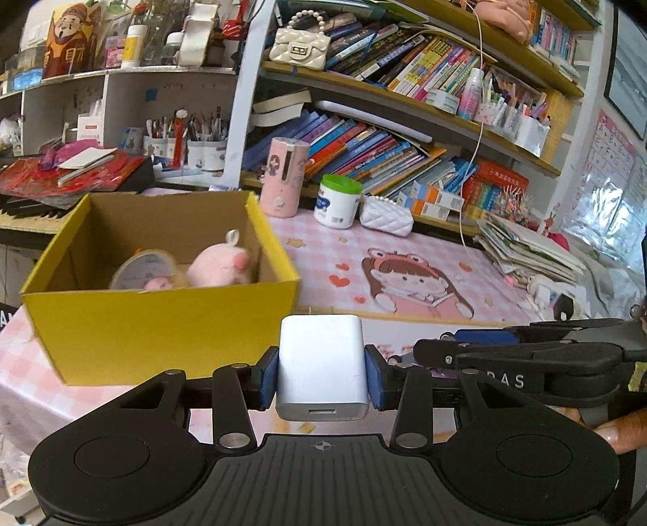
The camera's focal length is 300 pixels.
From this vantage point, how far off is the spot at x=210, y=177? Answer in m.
~0.772 m.
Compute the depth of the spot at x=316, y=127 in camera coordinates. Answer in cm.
~69.6 cm.
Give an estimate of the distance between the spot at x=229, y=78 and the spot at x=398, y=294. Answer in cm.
~81.7 cm.
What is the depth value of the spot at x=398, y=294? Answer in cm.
~49.8 cm.
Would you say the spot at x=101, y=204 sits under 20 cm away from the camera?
No.
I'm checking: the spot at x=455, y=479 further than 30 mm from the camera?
Yes.
